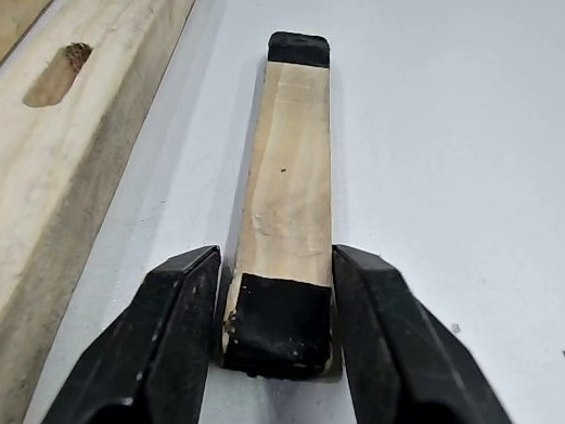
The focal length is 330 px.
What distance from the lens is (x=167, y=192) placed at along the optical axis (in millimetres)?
116

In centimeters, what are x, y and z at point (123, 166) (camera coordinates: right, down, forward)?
(-5.6, -1.6, 11.7)

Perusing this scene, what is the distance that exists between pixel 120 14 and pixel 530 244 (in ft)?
0.571

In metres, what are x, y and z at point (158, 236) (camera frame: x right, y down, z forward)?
(-0.040, 0.008, 0.106)

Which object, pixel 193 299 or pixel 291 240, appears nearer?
pixel 193 299

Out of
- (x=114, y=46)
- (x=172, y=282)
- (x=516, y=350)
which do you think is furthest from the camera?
(x=114, y=46)

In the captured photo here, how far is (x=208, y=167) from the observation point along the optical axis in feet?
0.406

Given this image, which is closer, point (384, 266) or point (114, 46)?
point (384, 266)

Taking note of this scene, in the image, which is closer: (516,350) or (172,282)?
(172,282)

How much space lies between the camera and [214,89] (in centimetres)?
14.6

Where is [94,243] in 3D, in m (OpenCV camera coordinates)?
(-0.058, 0.010, 0.102)

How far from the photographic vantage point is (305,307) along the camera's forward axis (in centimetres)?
8.6

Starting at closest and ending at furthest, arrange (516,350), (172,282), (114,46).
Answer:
(172,282) → (516,350) → (114,46)

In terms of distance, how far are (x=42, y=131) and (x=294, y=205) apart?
7.6 cm

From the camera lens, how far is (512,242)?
0.115m

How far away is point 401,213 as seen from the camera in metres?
0.119

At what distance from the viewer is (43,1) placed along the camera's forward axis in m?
0.163

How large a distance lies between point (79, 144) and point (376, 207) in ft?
0.317

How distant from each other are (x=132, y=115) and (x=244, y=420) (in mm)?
107

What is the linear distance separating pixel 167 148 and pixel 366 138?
3.09 inches

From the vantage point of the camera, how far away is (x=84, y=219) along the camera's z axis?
0.314ft

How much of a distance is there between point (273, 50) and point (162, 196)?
7.9 centimetres

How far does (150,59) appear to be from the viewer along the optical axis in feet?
0.436
